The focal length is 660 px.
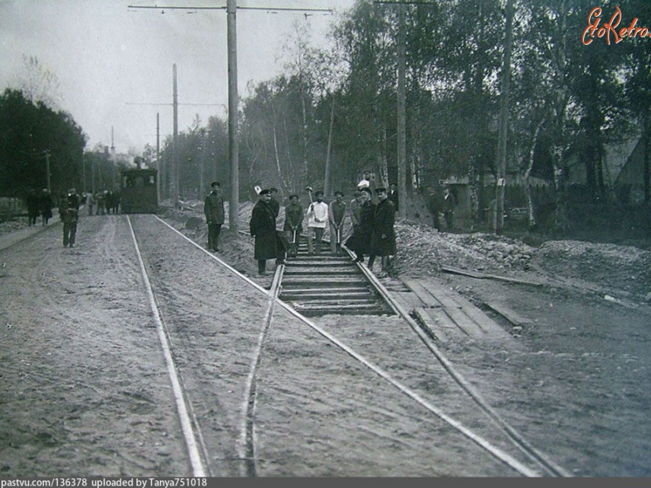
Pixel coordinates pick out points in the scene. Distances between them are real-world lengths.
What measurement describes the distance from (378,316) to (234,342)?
233cm

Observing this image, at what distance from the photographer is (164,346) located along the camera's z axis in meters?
7.04

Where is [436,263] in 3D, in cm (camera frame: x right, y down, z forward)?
(223, 40, 1312)

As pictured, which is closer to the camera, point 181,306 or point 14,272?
point 181,306

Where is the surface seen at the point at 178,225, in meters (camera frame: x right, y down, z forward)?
(-6.54, -0.81, 29.25)

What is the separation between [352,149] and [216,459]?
29.5 meters

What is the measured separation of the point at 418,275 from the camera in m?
12.4

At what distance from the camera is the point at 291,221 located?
1418cm

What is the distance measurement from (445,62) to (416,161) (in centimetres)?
481

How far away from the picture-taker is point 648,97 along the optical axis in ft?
50.4

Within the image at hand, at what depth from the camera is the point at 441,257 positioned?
13.7 m

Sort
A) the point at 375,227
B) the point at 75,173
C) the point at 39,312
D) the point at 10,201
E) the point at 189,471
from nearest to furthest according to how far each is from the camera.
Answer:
1. the point at 189,471
2. the point at 39,312
3. the point at 375,227
4. the point at 10,201
5. the point at 75,173

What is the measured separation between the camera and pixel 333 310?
9.09 metres

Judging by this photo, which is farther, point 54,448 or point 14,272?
point 14,272

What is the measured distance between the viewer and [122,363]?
21.0 ft

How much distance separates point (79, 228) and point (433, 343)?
23.7m

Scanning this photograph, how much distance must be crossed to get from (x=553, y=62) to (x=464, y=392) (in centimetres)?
1674

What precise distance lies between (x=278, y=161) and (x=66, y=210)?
2100 cm

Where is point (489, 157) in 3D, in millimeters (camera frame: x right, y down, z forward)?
(6799, -3557, 27074)

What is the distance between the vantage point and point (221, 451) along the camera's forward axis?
4.09m

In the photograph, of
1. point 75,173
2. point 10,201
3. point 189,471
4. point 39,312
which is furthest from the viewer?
point 75,173

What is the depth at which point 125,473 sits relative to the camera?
389cm
